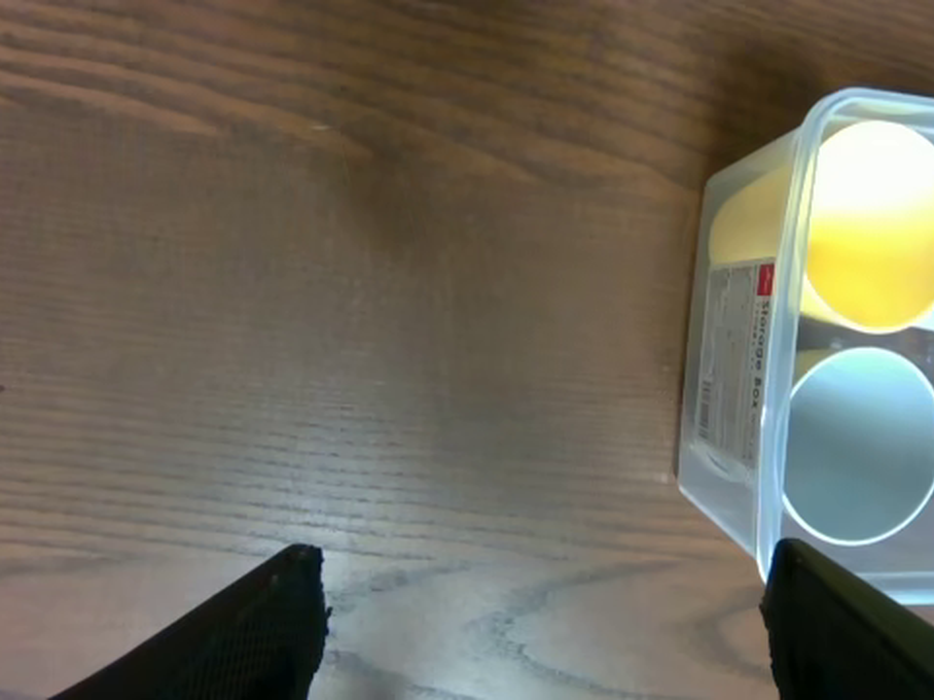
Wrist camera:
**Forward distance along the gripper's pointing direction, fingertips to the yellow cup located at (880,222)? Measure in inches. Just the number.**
7.0

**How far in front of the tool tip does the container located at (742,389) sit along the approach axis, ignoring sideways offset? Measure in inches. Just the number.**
5.1

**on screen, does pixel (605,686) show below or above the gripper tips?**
below

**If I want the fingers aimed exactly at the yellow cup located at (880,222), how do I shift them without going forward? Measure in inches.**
5.4 to the right, 0.5 up

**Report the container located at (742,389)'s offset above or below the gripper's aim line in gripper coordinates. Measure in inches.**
1.5 down

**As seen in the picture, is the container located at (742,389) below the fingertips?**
no

